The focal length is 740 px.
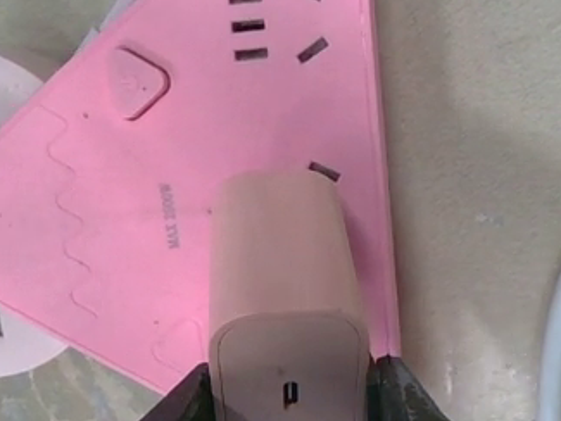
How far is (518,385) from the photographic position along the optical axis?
0.646 ft

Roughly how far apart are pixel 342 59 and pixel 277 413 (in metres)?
0.086

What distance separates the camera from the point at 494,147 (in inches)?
7.47

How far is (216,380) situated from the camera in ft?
0.430

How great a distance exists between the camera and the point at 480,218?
0.194m

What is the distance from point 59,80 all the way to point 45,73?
43mm

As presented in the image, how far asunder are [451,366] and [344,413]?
8.0 cm

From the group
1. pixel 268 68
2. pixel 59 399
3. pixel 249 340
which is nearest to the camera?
pixel 249 340

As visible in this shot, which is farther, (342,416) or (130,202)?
(130,202)

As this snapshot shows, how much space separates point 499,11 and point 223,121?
0.243 ft

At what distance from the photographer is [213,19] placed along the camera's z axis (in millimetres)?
179

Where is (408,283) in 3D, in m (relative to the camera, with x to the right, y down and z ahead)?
(0.036, 0.021, 0.207)

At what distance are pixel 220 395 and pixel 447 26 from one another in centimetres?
11.4

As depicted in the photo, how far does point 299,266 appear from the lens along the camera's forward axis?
13.8cm

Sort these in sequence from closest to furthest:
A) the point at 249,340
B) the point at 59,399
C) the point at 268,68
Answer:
the point at 249,340, the point at 268,68, the point at 59,399

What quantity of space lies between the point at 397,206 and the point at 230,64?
6.0 cm

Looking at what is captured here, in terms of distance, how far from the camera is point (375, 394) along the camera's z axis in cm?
12.7

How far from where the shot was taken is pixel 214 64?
0.181 m

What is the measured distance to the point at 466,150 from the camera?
0.634 ft

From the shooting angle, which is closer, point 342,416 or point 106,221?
point 342,416

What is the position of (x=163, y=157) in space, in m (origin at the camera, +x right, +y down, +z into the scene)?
(-0.028, -0.013, 0.188)

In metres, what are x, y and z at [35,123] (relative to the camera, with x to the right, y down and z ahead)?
(-0.060, -0.021, 0.190)

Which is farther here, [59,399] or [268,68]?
[59,399]
